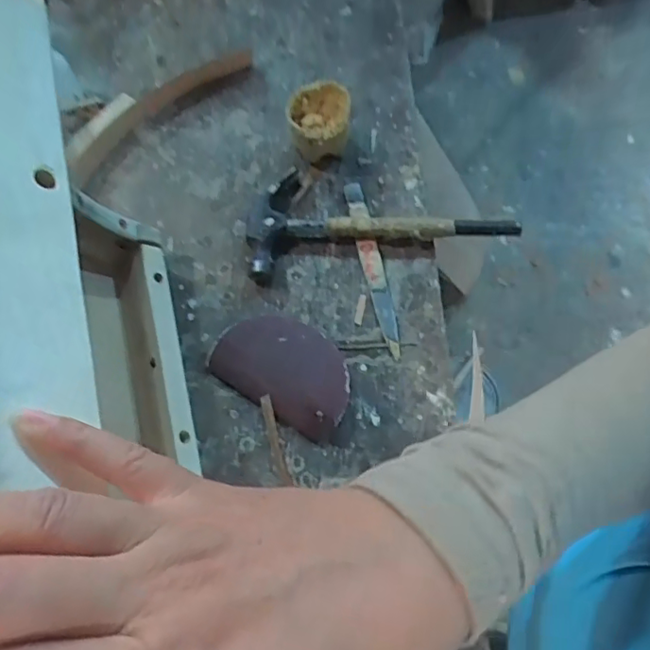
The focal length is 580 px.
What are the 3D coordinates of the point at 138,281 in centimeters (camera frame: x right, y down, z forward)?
(-15.4, -3.6, 48.2)

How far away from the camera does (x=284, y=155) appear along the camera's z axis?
0.573 meters

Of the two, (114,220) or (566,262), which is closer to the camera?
(114,220)

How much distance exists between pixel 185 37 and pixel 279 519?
1.910 feet

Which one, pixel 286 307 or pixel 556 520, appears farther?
pixel 286 307

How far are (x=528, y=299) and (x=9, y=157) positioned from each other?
1.398 meters

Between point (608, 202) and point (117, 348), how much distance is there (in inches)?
58.57

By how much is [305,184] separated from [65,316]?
0.384 meters

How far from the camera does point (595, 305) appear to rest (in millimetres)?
1465

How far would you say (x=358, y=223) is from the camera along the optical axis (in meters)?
0.524

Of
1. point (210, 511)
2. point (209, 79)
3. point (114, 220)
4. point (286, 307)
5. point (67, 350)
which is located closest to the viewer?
point (210, 511)

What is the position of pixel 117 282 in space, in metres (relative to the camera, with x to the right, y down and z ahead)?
(-0.177, -0.036, 0.496)

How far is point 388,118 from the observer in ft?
1.918

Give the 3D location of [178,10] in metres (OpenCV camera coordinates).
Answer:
(-0.159, -0.339, 0.629)

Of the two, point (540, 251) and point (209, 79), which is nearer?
point (209, 79)

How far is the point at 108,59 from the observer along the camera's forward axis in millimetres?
607

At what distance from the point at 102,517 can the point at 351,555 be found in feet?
0.227

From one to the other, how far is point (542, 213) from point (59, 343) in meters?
1.560

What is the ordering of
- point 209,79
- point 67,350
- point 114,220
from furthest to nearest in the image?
point 209,79 > point 114,220 > point 67,350

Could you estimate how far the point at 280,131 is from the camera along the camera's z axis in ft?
1.893

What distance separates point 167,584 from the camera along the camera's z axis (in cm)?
15.0

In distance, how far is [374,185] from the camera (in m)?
0.557

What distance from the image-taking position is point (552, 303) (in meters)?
1.462
